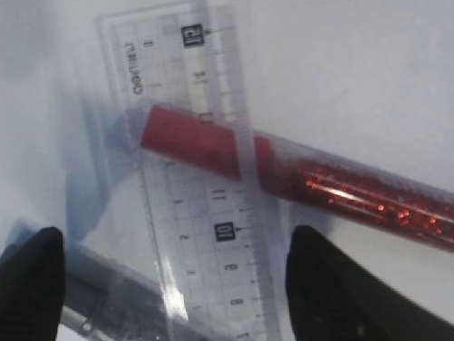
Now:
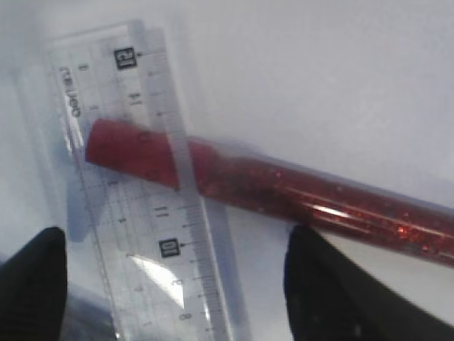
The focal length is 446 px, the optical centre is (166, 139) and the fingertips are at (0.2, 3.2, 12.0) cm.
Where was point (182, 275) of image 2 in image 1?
[236, 259]
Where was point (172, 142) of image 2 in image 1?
[234, 124]
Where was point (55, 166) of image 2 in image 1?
[111, 144]
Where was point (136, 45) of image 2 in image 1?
[204, 22]
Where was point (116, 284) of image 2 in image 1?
[168, 265]
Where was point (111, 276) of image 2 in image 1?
[163, 257]
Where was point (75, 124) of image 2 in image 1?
[137, 102]
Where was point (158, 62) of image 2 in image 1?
[226, 40]
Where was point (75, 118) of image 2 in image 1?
[137, 96]
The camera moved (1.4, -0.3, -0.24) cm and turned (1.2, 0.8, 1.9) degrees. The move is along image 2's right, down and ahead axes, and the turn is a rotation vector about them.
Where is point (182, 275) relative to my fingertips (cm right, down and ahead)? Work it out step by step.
Match in image 1: (236, 259)
Lens distortion: small
With the camera's turn undone = (236, 259) rotated by (-1.2, -0.8, -1.9) degrees = (234, 267)
Disparity in x = 234 - 182 = 52 px
Pixels from centre = 234 - 166 = 68 px
Depth = (focal length · move right - pixels from centre · move ahead) / disparity = (446 · 1.4 - 68 · (-0.24)) / 52 = (624.4 - (-16.32)) / 52 = 640.72 / 52 = 12.3 cm
Right of the camera = (x - centre x) · depth / focal length = (182 - 166) · 12.3 / 446 = 0.4 cm
Down from the camera = (y - centre y) · depth / focal length = (275 - 139) · 12.3 / 446 = 3.8 cm
From the fingertips = (right, down, depth) - fingertips = (0.4, 3.8, 12.3) - (0.2, 3.2, 12.0) = (0.2, 0.6, 0.3) cm
Between the fingers? yes
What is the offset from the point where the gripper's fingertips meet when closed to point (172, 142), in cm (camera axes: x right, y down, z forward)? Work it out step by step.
Match in image 1: (234, 124)
Lens distortion: small
With the camera's turn undone = (234, 124) rotated by (-1.2, -0.8, -1.9) degrees = (227, 131)
Disparity in x = 227 - 172 = 55 px
Pixels from centre = 227 - 166 = 61 px
Depth = (focal length · move right - pixels from centre · move ahead) / disparity = (446 · 1.4 - 61 · (-0.24)) / 55 = (624.4 - (-14.64)) / 55 = 639.04 / 55 = 11.6 cm
Right of the camera = (x - centre x) · depth / focal length = (172 - 166) · 11.6 / 446 = 0.2 cm
Down from the camera = (y - centre y) · depth / focal length = (142 - 139) · 11.6 / 446 = 0.1 cm
From the fingertips = (right, down, depth) - fingertips = (0.2, 0.1, 11.6) - (0.2, 3.2, 12.0) = (0.0, -3.1, -0.4) cm
Between the fingers? no
